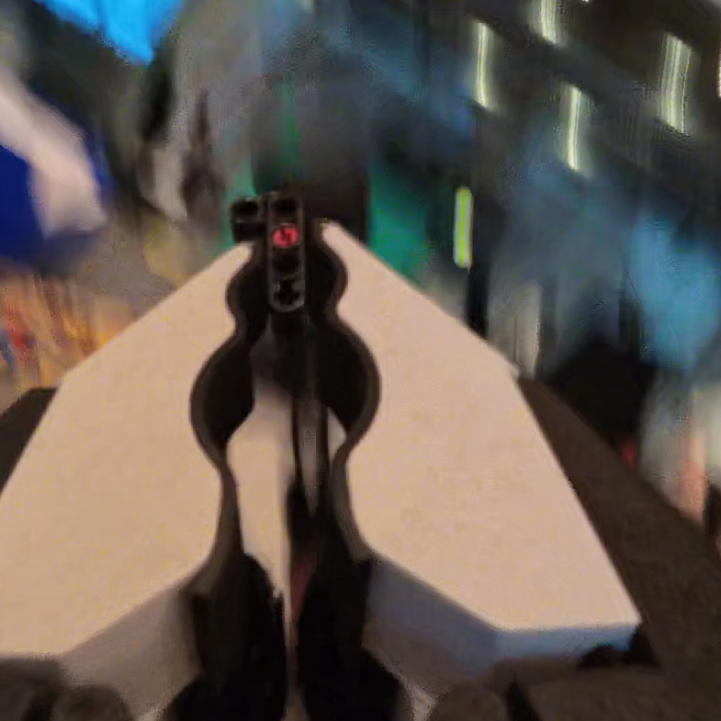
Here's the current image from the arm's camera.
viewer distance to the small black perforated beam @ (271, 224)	0.136m
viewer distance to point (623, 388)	2.694m
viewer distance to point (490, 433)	0.090m
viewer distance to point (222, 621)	0.074m
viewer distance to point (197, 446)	0.084m
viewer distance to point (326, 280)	0.124m
